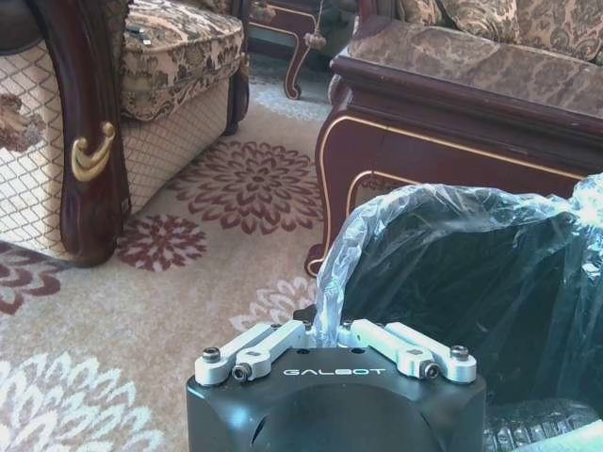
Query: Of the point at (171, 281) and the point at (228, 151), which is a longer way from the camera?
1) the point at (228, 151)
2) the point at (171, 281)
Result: 1
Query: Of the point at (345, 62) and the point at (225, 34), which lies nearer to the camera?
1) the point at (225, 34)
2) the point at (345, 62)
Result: 2
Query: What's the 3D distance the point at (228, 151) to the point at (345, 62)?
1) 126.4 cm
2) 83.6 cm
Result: 2
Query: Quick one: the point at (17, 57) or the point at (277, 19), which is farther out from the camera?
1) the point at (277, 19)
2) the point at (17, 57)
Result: 1
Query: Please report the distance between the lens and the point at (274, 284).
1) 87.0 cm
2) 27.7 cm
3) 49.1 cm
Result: 1
